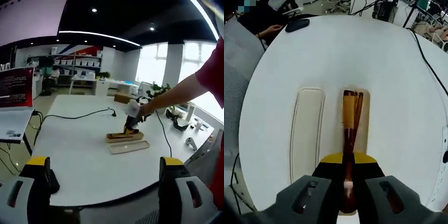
Operator: does the open cutlery case near <364, 122> sit further than 10 cm away from the lens
(Y/N)
Robot: Y.
Operator: Tell me the distance between the open cutlery case near <364, 122> and the spot at pixel <346, 53>. (in cm)
Robot: A straight line from the open cutlery case near <364, 122> to the spot at pixel <346, 53> would be 16.1 cm long.
Operator: From the camera's viewpoint, is the spot at pixel <272, 77> closer in than the spot at pixel <364, 117>? (Y/N)
Robot: N.
Operator: In the actual world, the spot at pixel <364, 117> is how far from the spot at pixel <272, 77>? (in cm)
Robot: The 3D distance between the spot at pixel <364, 117> and the spot at pixel <272, 77> comes to 23.4 cm.
Operator: Estimate the distance that separates the spot at pixel <302, 184> and the spot at pixel <320, 84>. (in cm)
Robot: Measured in 3D, the distance from the spot at pixel <302, 184> to the spot at pixel <320, 84> is 17.0 cm.
Operator: Estimate the true distance between the spot at pixel <317, 136> and the spot at pixel <264, 80>. (in cm)
Robot: A straight line from the spot at pixel <317, 136> to the spot at pixel <264, 80> would be 20.6 cm long.
